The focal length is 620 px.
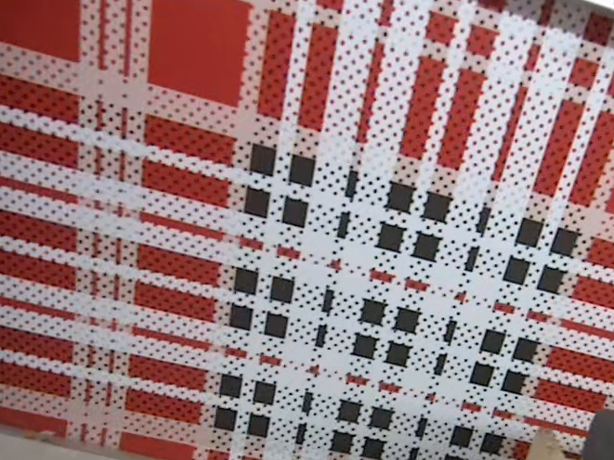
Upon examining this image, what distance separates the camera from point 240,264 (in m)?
0.550

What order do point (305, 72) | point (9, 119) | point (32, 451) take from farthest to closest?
1. point (32, 451)
2. point (9, 119)
3. point (305, 72)

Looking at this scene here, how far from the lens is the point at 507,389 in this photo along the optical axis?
0.546 metres

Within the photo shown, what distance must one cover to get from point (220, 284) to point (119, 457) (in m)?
0.171

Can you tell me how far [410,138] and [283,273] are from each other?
6.00 inches

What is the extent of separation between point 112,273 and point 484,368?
0.329 m

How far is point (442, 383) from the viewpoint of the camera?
0.554 metres

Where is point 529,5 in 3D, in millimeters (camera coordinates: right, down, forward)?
(160, -150, 437)

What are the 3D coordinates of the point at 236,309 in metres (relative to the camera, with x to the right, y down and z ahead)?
(-0.056, 0.066, 0.564)

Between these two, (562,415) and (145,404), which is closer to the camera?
(562,415)

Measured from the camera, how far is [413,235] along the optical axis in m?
0.512

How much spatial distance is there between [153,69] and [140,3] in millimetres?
42

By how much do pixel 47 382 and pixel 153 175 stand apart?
0.217 m

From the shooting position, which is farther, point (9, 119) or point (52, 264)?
point (52, 264)

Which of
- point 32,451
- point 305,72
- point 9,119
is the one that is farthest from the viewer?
point 32,451

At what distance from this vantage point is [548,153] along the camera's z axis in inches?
18.46

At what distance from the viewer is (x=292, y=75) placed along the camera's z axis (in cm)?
48.8

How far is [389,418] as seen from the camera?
0.576 metres

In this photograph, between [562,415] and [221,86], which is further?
[562,415]

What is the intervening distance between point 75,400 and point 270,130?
303 mm

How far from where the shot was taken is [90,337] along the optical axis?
0.596 metres

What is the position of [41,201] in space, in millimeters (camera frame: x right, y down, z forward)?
(-203, -17, 561)

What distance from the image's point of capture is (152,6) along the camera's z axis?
0.492 meters
